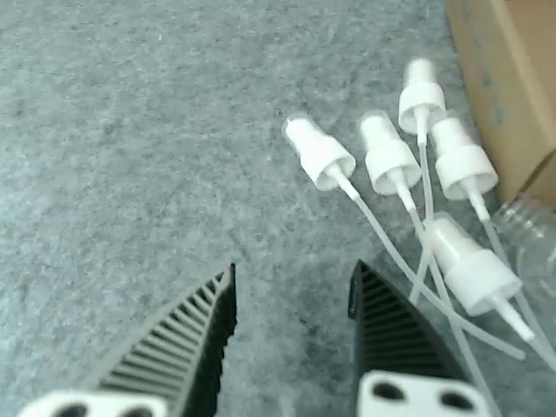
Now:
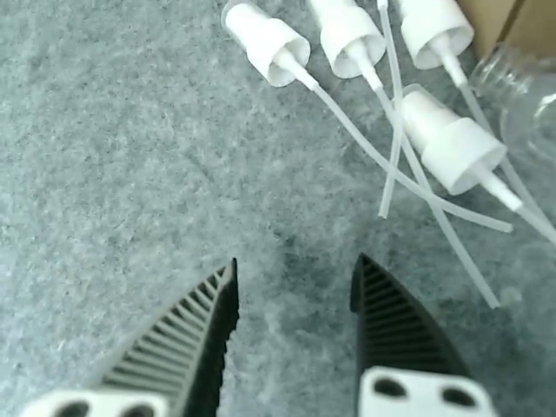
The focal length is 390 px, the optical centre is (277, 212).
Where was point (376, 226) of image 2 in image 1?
hidden
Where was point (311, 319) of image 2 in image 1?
[325, 406]
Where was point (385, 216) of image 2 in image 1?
hidden
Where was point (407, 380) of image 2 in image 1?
on the gripper
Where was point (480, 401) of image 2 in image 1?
on the gripper
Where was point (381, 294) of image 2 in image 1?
on the gripper
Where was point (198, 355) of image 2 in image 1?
on the gripper
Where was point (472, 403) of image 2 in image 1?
on the gripper
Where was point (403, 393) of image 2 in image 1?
on the gripper
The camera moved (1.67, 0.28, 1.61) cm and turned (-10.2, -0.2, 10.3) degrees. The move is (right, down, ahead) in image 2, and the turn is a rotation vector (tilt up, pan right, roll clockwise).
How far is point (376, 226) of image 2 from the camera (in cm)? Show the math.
Same point in image 1: hidden, so can't triangulate
Estimated depth ≈ 14.5 cm
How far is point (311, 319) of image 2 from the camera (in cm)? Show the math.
Same point in image 1: (325, 406)
Lens distortion: small
Without the rotation = (325, 406) rotated by (10.2, 0.2, -10.3) degrees = (349, 315)
Parallax in x = 349 − 311 = 38 px
Pixels from centre = 349 − 277 = 72 px
Depth = (focal length × move right − pixels from centre × move ahead) ÷ parallax = (390 × 1.67 − 72 × 1.61) ÷ 38 = (651.3 − 115.92) ÷ 38 = 535.38 ÷ 38 = 14.1 cm
